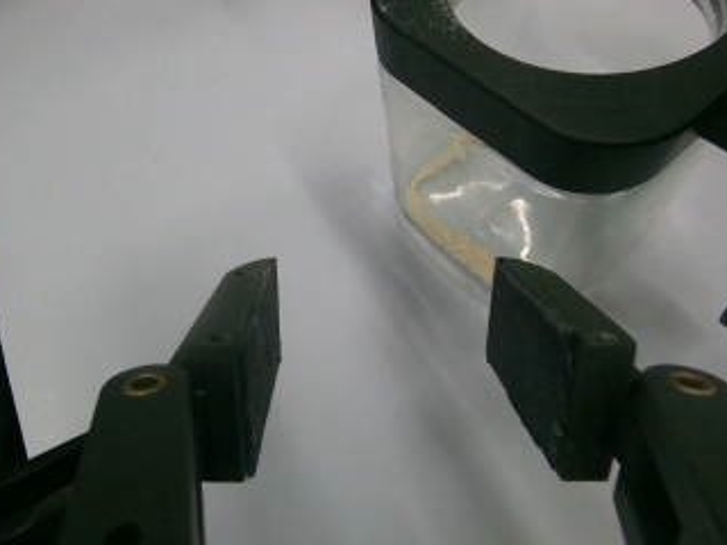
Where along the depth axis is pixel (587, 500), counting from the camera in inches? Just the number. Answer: 5.2
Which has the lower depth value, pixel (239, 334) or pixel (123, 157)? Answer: pixel (239, 334)
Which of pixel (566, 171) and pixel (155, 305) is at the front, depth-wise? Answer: pixel (566, 171)
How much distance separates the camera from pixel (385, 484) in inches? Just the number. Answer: 5.5
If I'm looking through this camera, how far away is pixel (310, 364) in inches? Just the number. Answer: 6.3
